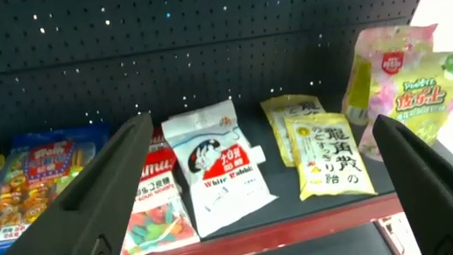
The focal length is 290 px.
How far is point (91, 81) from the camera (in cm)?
53.1
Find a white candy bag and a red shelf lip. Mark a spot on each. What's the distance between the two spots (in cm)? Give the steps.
White candy bag: at (203, 135), depth ≈ 53.0 cm
Red shelf lip: at (209, 253), depth ≈ 45.4 cm
Offset across the image ≈ 18.9 cm
Depth offset = 53.0 − 45.4 = 7.6 cm
Total distance = √(offset across the image² + depth offset²) = √(18.9² + 7.6²) = 20.4 cm
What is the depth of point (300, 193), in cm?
49.4
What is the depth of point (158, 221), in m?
0.451
